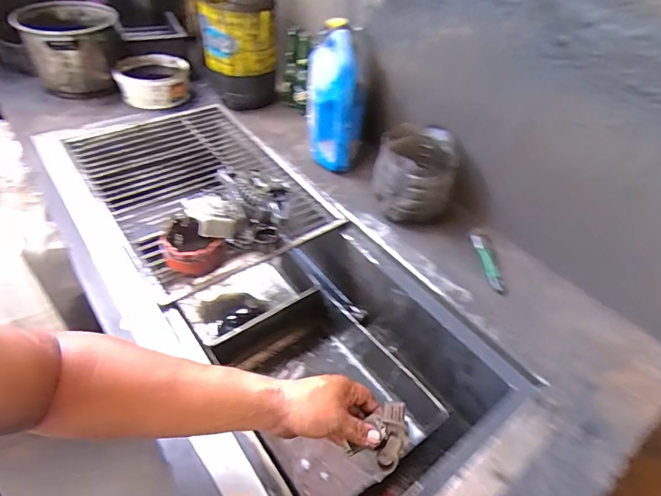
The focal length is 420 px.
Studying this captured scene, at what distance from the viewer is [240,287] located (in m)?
1.034

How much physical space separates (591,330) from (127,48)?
4.356 ft

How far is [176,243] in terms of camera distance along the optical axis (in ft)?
2.384

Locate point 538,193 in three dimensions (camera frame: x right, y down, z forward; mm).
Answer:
(384, -101, 776)

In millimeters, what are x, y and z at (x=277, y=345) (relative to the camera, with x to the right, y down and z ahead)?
(-113, 209, 895)

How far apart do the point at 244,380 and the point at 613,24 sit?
70.1 cm

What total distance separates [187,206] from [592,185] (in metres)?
0.712

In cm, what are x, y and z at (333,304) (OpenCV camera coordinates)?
(0.6, 11.7, 86.7)

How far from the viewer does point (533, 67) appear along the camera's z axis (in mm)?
713

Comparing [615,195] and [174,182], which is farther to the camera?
[174,182]

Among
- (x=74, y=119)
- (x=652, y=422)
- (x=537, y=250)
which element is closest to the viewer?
(x=652, y=422)

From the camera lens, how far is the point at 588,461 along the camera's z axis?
22.82 inches

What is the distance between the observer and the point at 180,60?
1.216 metres

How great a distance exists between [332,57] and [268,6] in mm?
270

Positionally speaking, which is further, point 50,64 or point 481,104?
point 50,64

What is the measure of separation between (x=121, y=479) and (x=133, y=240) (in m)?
0.853

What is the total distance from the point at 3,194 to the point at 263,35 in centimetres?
84.4

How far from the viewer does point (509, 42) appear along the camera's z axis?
733 mm

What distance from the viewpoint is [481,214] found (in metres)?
0.870

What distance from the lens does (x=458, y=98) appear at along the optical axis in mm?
852

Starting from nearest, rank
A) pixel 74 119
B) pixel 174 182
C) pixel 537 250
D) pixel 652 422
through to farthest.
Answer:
pixel 652 422
pixel 537 250
pixel 174 182
pixel 74 119

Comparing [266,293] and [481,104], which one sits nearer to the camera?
[481,104]

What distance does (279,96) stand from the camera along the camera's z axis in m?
1.232
